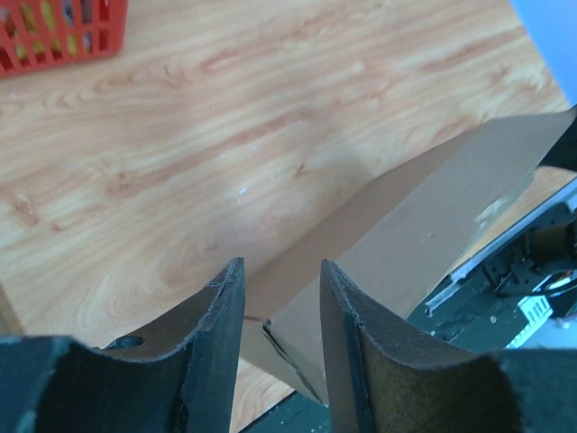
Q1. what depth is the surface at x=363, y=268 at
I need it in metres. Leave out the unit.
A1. 0.247

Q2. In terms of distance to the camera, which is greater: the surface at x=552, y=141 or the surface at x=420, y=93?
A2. surface at x=420, y=93

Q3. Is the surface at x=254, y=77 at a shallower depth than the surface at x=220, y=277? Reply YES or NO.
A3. NO.

